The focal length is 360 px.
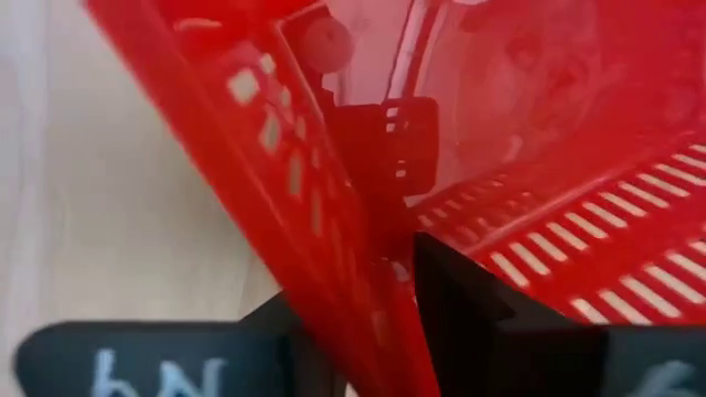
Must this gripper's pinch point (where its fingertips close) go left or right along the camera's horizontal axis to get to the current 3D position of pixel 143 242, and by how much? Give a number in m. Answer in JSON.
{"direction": "left", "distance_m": 0.066}

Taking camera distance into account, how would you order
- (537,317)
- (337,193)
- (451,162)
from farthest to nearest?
(451,162)
(337,193)
(537,317)

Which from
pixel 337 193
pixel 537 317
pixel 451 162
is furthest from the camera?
pixel 451 162

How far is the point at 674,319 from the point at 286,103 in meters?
0.125

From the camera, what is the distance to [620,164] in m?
0.136

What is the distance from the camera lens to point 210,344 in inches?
1.34

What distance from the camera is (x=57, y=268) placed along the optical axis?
0.299ft

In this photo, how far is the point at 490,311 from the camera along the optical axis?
2.53 inches

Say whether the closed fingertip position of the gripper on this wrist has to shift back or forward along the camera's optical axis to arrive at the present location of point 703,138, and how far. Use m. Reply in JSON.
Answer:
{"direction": "forward", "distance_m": 0.027}

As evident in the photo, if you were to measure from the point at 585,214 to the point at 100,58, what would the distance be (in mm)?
154

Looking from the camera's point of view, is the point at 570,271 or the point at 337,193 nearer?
the point at 337,193

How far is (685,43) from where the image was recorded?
12.4cm

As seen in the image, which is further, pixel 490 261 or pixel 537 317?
pixel 490 261

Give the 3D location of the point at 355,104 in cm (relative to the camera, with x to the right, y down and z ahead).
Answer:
(0.1, -2.7, 10.3)

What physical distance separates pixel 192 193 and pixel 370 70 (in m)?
0.059

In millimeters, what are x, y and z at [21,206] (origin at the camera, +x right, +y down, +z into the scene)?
(-79, 2, 84)

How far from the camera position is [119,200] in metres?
0.089

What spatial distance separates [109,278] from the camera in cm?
9.6

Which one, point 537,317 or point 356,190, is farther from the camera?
point 356,190

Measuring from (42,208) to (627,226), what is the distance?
17.6 cm

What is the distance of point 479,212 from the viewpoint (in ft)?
0.411

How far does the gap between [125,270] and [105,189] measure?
23 mm

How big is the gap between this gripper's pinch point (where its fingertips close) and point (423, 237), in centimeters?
1.3

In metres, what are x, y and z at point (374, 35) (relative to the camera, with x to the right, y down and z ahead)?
(0.006, -0.045, 0.098)

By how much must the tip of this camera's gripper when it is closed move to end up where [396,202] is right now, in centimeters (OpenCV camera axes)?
(0.4, -1.7, 0.7)

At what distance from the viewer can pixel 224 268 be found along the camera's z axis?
103 mm

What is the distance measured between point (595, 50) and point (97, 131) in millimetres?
149
